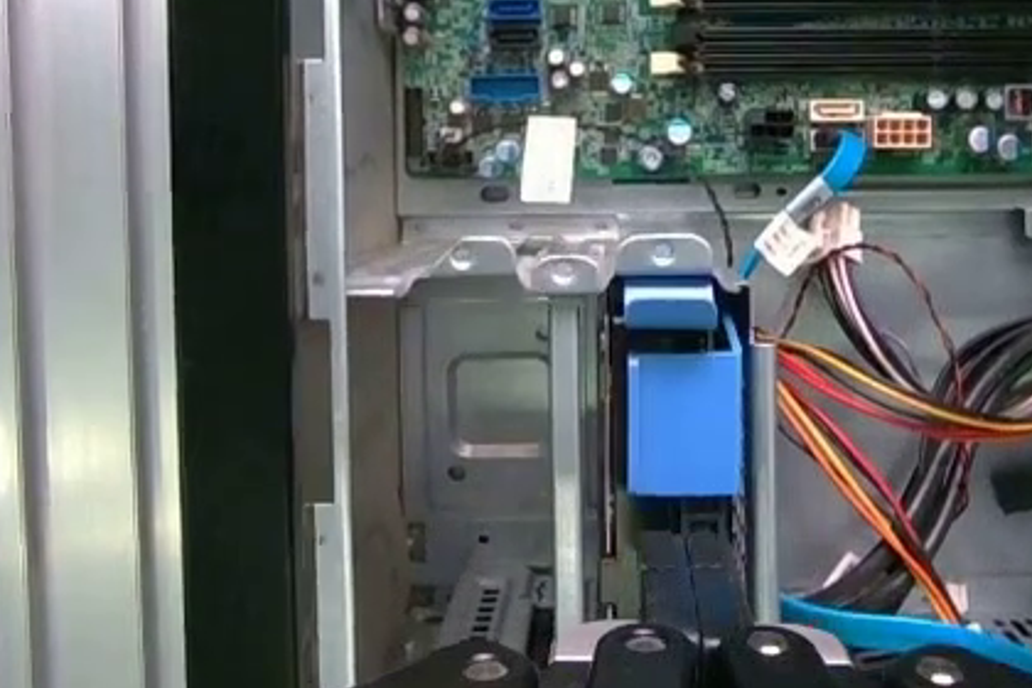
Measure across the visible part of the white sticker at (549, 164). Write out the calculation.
Real size ≈ 2.4 cm
Edge pixels: (549, 116), (549, 202)
Size in the image = 202 - 116 = 86 px
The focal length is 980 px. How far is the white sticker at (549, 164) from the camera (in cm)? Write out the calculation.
Distance from the camera = focal length * real size / size in the image = 980 * 2.4 / 86 = 27.3 cm
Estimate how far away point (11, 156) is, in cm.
33.3
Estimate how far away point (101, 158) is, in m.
0.333
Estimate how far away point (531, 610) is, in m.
0.302
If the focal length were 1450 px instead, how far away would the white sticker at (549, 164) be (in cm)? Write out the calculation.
Distance from the camera = focal length * real size / size in the image = 1450 * 2.4 / 86 = 40.5 cm
